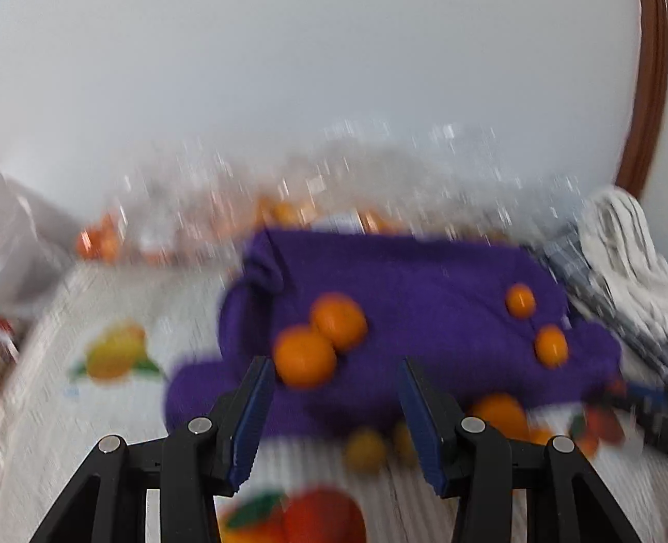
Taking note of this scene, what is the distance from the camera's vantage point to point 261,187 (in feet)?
1.141

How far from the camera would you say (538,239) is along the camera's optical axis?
0.418 metres

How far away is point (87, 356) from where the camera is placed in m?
0.193

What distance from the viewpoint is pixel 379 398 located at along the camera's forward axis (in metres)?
0.166

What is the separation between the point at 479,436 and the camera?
0.213ft

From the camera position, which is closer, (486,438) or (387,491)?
(486,438)

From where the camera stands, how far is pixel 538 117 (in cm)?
38.8

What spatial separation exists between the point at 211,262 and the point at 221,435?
27.1 cm

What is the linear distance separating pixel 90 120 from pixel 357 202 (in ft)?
1.291

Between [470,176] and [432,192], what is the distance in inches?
2.37

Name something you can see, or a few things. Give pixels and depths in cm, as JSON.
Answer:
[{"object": "purple towel", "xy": [418, 286], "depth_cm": 31.5}]

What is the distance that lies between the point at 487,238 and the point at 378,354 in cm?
23.6

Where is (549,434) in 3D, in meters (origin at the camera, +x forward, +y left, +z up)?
(0.153, -0.143, -0.107)

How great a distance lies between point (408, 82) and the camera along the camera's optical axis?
35.2cm

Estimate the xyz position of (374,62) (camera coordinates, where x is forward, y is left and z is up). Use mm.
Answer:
(333, -49, 262)

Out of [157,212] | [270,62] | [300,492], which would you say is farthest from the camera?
[270,62]

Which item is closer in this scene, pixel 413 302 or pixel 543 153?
pixel 413 302

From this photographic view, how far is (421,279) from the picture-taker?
32.7 centimetres
